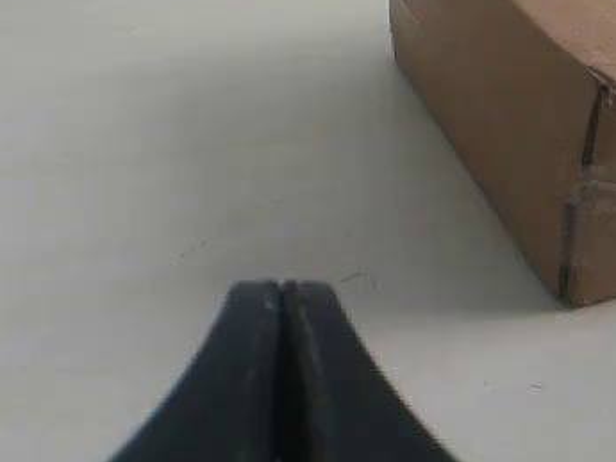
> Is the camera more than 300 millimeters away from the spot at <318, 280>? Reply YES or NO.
YES
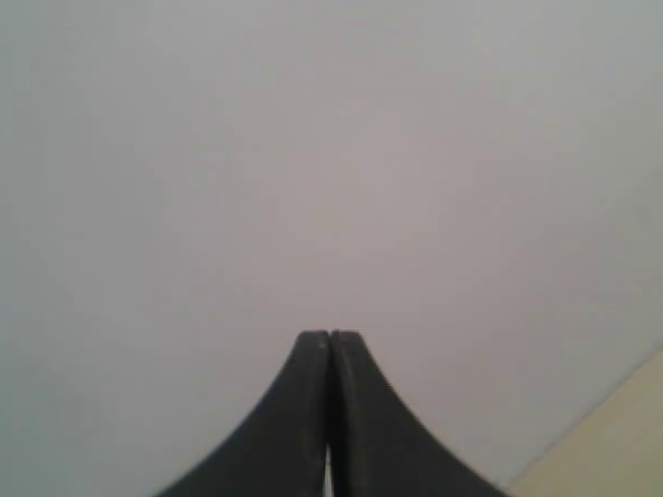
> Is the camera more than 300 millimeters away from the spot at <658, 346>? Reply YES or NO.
YES
